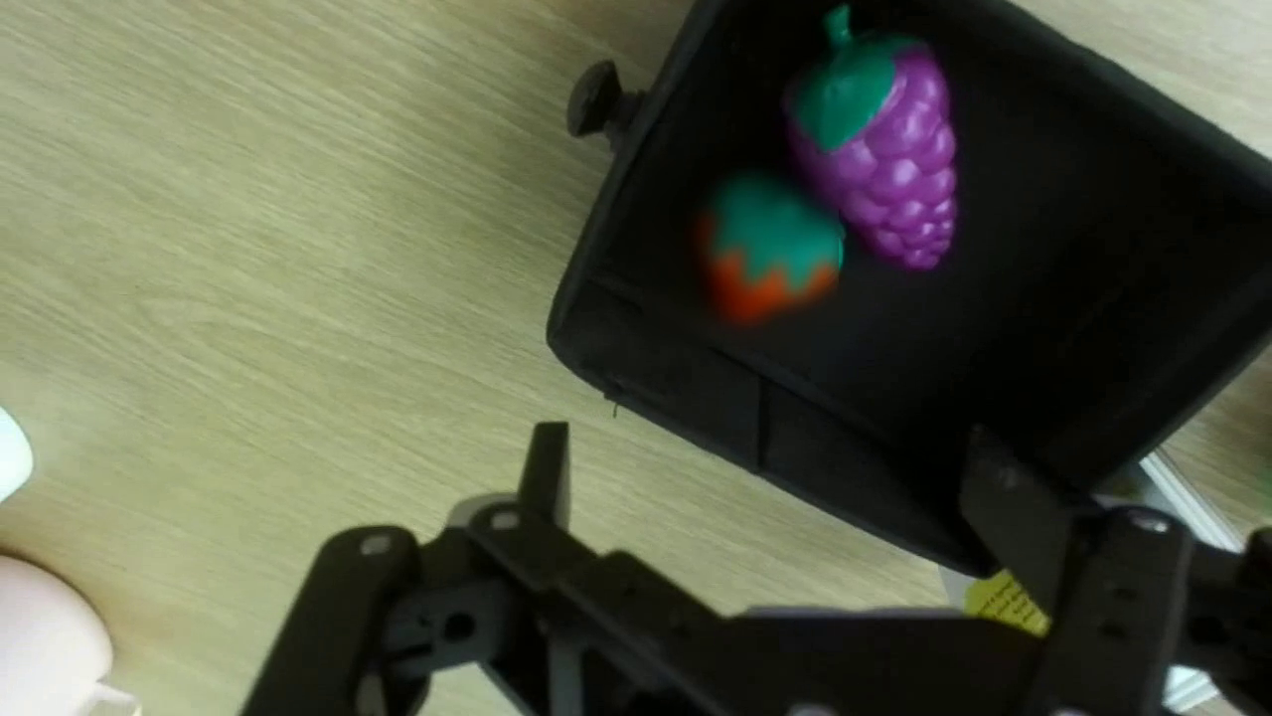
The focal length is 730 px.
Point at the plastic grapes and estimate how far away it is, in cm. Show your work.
Location: (900, 175)
Edge pixels: (793, 153), (952, 128)
Apparent size = √((952 − 793)² + (153 − 128)²) = 161 px
Real size ≈ 4.0 cm
Distance from the camera = focal length × real size / apparent size = 730 × 4.0 / 161 = 18.1 cm
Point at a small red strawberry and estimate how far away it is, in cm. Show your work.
Location: (763, 253)
Edge pixels: (738, 175), (796, 302)
Apparent size = √((796 − 738)² + (302 − 175)²) = 140 px
Real size ≈ 4.2 cm
Distance from the camera = focal length × real size / apparent size = 730 × 4.2 / 140 = 21.9 cm
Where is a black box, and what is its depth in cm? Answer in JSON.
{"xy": [1083, 229], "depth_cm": 23.5}
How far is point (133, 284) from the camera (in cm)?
32.0
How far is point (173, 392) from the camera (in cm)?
34.6
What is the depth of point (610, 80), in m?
0.213
